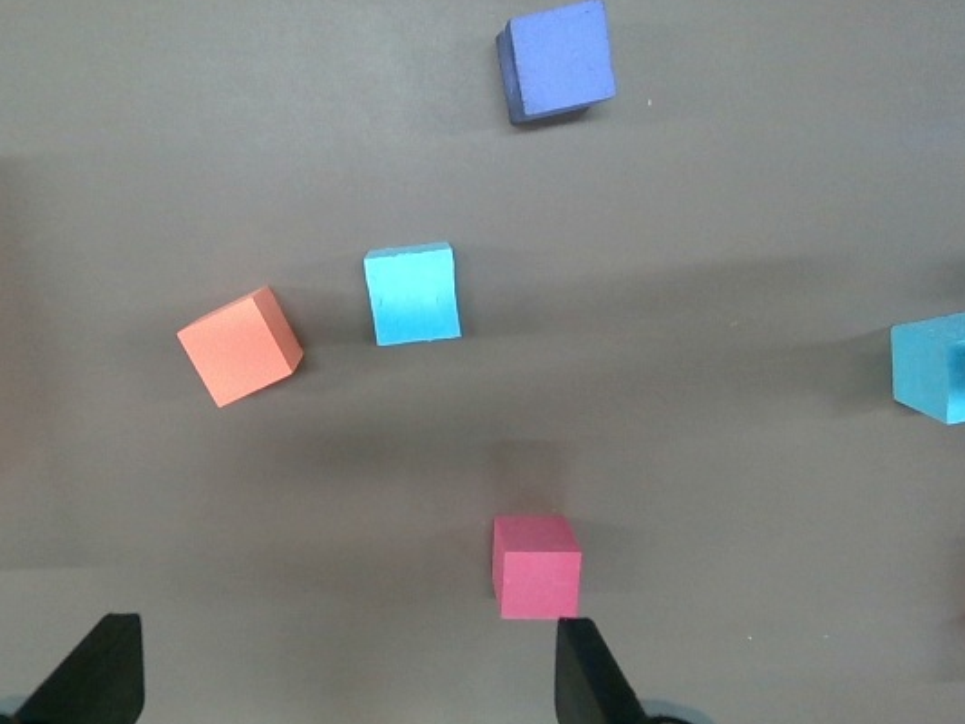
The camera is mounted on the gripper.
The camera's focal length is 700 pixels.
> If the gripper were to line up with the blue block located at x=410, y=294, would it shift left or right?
right
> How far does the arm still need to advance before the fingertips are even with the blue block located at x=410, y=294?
31.8 cm
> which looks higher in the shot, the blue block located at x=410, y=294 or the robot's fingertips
the blue block located at x=410, y=294
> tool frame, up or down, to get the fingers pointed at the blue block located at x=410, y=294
up
